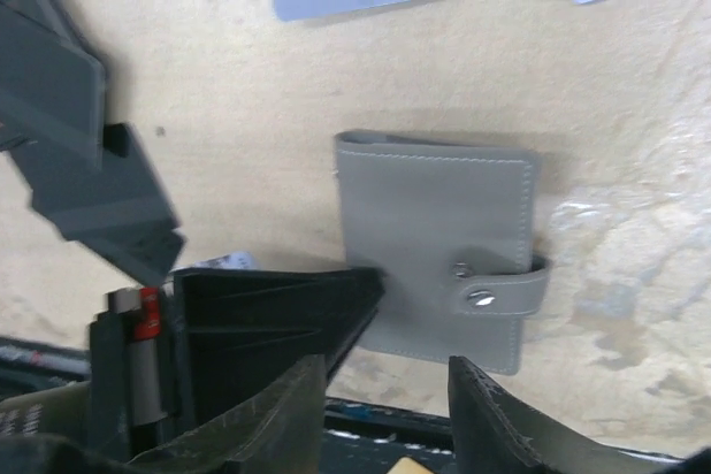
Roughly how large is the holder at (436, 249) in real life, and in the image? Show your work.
True span ≈ 8.5 cm
Edges: (343, 241), (548, 266)
Span in pixels = √((548 - 343)² + (266 - 241)²) = 207 px
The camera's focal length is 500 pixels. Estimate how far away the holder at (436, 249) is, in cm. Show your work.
Depth = focal length · true span / span in pixels = 500 · 8.5 / 207 = 20.5 cm
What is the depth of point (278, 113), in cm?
20.1
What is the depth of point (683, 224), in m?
0.181
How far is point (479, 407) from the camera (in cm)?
9.9
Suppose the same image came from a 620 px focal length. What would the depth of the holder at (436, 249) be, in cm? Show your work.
Depth = focal length · true span / span in pixels = 620 · 8.5 / 207 = 25.5 cm
